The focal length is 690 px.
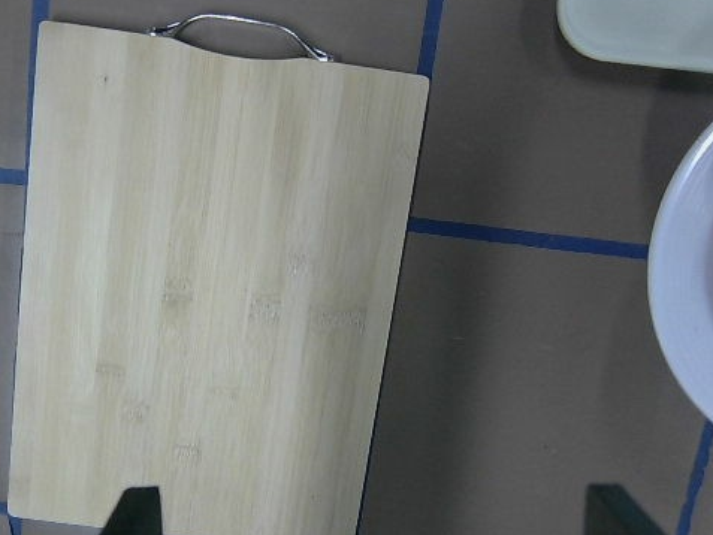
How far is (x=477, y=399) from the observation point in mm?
487

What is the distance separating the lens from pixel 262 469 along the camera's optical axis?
476mm

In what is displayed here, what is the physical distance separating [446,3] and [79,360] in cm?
33.0

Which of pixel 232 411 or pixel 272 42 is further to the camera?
pixel 232 411

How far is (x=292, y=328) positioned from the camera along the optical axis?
457 millimetres

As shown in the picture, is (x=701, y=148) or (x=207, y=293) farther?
(x=207, y=293)

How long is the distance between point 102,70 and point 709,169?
367mm

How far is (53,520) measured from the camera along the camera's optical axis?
0.475 meters

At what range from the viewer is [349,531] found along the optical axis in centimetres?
49.2

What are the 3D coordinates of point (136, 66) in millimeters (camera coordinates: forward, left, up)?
(418, 135, 124)

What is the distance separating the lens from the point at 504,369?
1.588 ft

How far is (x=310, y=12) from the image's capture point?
427 millimetres

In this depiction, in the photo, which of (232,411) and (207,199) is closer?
(207,199)

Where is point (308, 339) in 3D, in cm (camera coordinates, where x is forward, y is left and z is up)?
(46.0, 3.2, -4.8)

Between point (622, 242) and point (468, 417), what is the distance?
157mm

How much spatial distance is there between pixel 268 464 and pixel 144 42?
0.945 ft

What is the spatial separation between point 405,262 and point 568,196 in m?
0.114

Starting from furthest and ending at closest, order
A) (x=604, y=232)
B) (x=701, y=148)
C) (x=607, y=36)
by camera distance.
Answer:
(x=604, y=232) → (x=607, y=36) → (x=701, y=148)

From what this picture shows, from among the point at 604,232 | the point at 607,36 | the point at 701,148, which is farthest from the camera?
the point at 604,232

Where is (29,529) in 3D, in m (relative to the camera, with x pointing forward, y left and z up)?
(0.483, 0.233, -0.187)

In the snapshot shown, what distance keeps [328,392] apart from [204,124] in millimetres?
194

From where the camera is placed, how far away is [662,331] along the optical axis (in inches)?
17.14

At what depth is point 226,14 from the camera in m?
0.422
